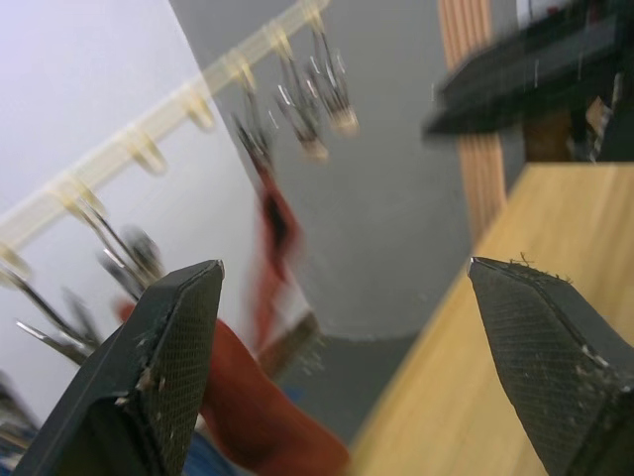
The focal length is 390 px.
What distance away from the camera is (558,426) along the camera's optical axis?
6.8 cm

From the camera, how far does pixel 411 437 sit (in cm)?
27.6

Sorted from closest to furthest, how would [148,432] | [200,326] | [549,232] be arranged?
[148,432], [200,326], [549,232]

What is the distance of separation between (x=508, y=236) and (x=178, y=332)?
0.409 meters

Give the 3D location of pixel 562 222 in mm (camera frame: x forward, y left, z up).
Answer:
(397, -262, 11)

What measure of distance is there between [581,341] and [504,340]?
2.6 centimetres

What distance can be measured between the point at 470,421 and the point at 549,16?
0.252 m

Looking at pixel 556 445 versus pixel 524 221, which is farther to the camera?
pixel 524 221

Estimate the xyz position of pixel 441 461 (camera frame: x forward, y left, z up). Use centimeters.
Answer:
(25.5, -8.8, -15.3)

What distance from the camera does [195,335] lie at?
79 mm

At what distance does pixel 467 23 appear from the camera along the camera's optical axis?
14.91 inches

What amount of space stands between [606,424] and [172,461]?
71 millimetres

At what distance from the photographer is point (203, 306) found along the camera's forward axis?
8.6cm

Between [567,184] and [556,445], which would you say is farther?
[567,184]

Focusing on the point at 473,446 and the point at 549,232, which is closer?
the point at 473,446

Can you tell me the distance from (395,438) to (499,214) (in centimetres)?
28.3

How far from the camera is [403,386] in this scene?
0.310 m

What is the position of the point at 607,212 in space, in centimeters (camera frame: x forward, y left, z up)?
(38.6, -30.1, 2.0)

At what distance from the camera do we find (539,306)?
0.073m

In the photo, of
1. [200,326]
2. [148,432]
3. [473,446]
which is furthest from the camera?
[473,446]

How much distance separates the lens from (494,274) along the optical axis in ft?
0.302

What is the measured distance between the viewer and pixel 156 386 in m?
0.062
